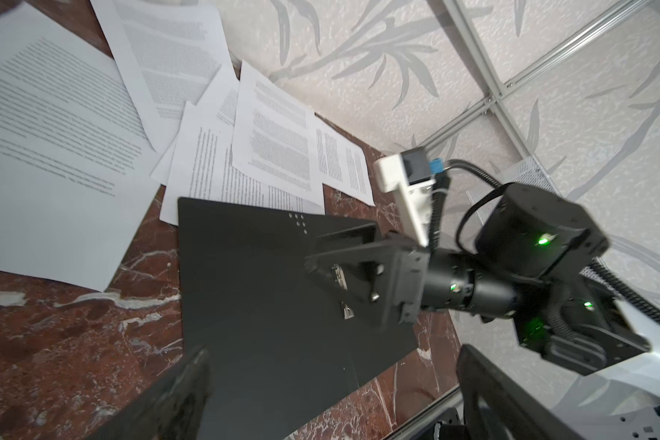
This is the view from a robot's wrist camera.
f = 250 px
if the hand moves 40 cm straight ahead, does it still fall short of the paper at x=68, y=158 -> No.
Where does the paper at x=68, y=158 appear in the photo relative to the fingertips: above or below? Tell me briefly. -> In the photo, the paper at x=68, y=158 is above the fingertips.
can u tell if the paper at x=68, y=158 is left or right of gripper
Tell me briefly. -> Hmm, left.
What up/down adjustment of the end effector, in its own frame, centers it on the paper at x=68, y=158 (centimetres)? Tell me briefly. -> 1.7 cm up in the tool frame.
